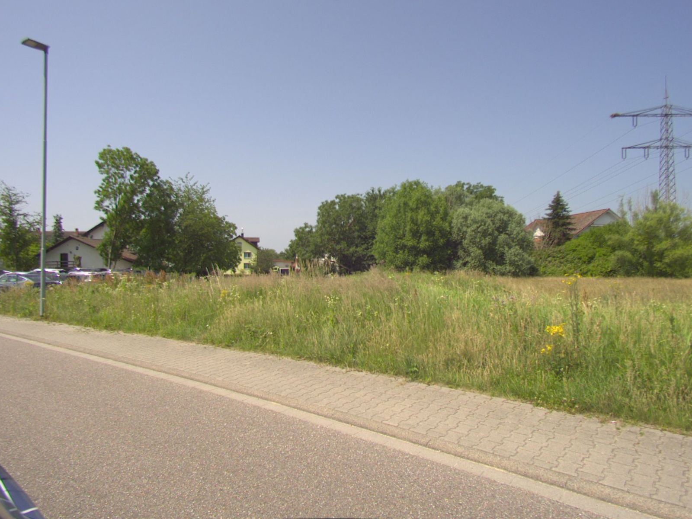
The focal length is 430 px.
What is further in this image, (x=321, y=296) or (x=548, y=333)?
(x=321, y=296)

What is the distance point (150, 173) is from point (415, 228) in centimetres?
3268

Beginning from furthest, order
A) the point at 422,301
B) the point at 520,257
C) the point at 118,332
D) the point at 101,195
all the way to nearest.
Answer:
the point at 101,195, the point at 520,257, the point at 118,332, the point at 422,301

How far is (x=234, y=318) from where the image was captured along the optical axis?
795cm

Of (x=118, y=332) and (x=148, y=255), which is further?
(x=148, y=255)

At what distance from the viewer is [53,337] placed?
8.98m

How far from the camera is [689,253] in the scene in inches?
1782

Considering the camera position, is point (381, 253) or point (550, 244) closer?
point (381, 253)

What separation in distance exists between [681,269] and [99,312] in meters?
56.0

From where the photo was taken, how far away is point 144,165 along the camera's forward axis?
5250 centimetres

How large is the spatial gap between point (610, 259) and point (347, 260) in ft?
109

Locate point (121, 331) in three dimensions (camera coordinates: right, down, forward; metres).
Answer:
(-5.00, 1.55, 9.50)

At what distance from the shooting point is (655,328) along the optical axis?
531 cm

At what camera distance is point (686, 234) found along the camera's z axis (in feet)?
163

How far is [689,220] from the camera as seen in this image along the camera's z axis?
45.7 meters

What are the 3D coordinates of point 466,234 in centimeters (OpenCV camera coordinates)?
(1290, -257, 4650)

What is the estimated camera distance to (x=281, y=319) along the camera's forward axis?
777cm

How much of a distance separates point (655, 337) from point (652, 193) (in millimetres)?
59677

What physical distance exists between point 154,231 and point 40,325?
45.6 meters

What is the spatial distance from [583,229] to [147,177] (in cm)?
6549

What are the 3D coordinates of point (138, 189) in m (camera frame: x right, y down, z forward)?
(-25.88, -8.51, 53.08)

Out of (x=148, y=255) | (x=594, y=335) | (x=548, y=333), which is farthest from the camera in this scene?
(x=148, y=255)

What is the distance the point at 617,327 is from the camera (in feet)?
18.1
